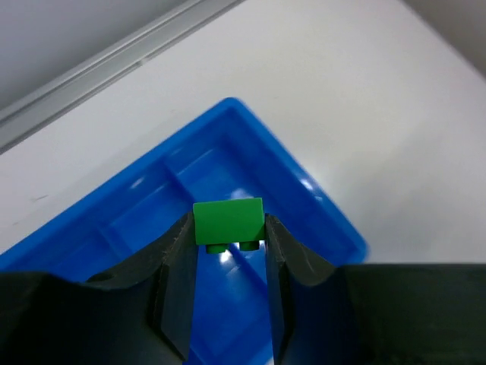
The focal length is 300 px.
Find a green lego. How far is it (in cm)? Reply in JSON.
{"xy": [228, 220], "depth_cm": 13.3}
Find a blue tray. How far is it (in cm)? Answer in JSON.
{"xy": [304, 190], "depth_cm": 28.1}
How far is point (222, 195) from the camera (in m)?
0.34
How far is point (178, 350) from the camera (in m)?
0.09
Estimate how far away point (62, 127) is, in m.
0.34
